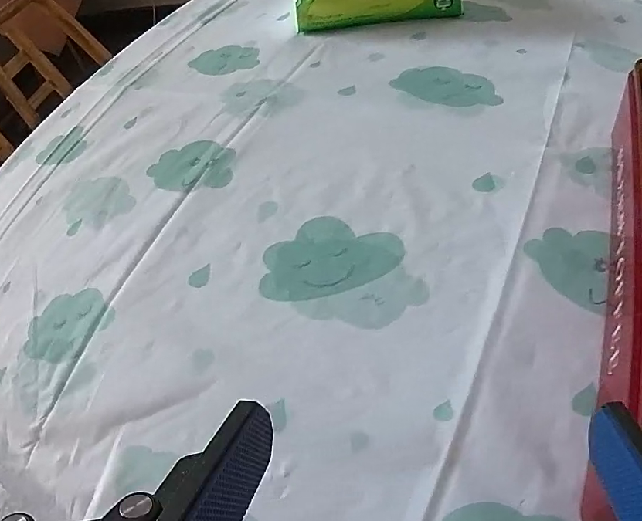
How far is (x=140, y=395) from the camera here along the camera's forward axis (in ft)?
0.66

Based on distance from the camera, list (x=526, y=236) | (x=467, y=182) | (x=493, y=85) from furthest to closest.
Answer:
(x=493, y=85) > (x=467, y=182) > (x=526, y=236)

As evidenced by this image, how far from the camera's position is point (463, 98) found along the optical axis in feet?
0.89

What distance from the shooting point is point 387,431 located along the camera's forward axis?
168 mm

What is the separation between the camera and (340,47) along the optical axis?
1.101 feet

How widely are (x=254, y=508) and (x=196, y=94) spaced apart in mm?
287

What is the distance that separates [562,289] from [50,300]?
0.27 meters

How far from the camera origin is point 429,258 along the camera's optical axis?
0.683 feet

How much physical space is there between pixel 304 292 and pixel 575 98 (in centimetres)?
20.6

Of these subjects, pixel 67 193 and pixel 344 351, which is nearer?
pixel 344 351

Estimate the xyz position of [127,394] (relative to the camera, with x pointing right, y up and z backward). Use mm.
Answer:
(-92, -59, -203)

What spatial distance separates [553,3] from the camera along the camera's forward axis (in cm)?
33.9

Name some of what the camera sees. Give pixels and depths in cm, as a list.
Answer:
- table (357,189): 24.3 cm

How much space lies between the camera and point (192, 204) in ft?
0.87

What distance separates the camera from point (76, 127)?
0.36 m

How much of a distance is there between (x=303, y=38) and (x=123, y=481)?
32.9cm

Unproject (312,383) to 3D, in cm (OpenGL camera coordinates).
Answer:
(-0.4, -4.9, -18.6)

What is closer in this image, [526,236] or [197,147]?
[526,236]
